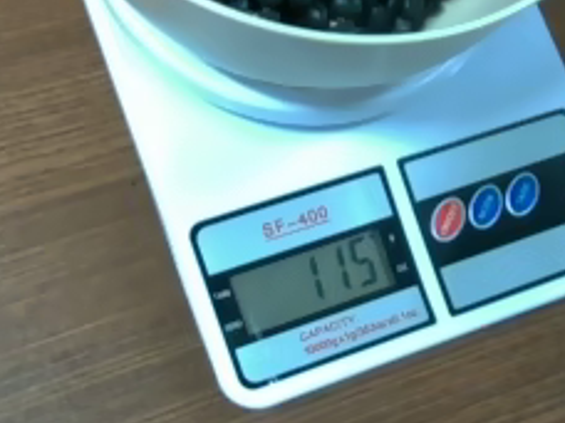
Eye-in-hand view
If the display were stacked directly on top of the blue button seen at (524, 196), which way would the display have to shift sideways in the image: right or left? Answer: right
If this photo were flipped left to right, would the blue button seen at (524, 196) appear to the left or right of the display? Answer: left
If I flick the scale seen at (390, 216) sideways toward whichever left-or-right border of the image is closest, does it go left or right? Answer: right
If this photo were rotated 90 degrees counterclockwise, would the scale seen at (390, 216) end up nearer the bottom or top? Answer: top
